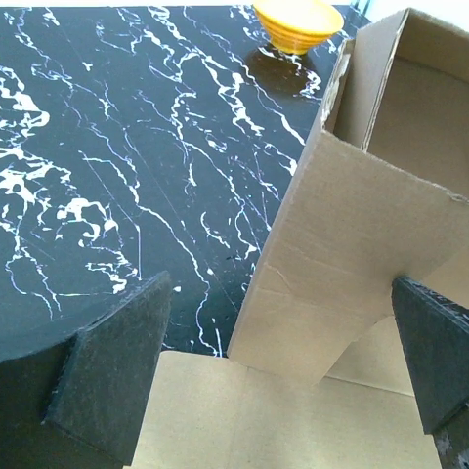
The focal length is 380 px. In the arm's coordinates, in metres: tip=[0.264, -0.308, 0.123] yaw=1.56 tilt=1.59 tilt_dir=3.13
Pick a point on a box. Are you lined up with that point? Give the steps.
Box: at (410, 185)
Where the gripper would land if it went straight down: (237, 387)
Gap right in the picture ≈ 0.023 m
Gap up in the picture ≈ 0.000 m
Picture right, in the arm's axes = (cos(yaw), sin(yaw)) = (cos(1.56), sin(1.56)) = (0.011, 1.000)
Picture up, in the arm's axes = (-sin(yaw), cos(yaw)) = (-1.000, 0.011)
Move = gap right × picture right + gap up × picture up = 0.023 × (0.011, 1.000) + 0.000 × (-1.000, 0.011) = (0.000, 0.023) m
Target = tip + move = (0.264, -0.308) + (0.000, 0.023) = (0.264, -0.285) m
Length of the move = √(0.000² + 0.023²) = 0.023 m
Lined up (within 0.02 m)? 0.023 ≥ 0.02, so no
